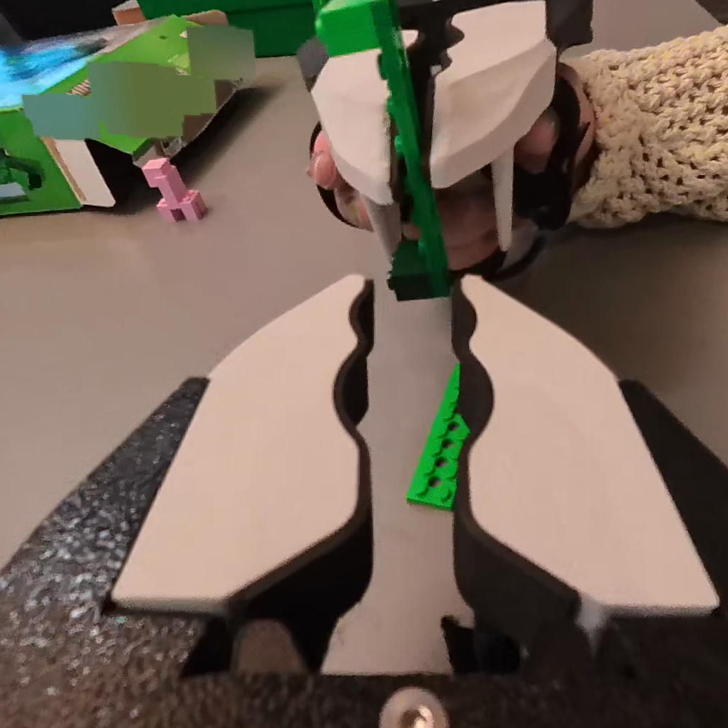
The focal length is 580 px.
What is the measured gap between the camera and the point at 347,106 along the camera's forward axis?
0.435 ft

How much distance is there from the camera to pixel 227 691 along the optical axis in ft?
0.180

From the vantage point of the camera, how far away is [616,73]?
0.808ft

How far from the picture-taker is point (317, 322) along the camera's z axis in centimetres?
11.0

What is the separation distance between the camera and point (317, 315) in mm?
112

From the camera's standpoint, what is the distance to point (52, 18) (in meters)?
1.221

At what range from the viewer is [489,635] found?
0.163 meters

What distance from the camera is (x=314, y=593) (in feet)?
0.237

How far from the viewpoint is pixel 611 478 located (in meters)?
0.077
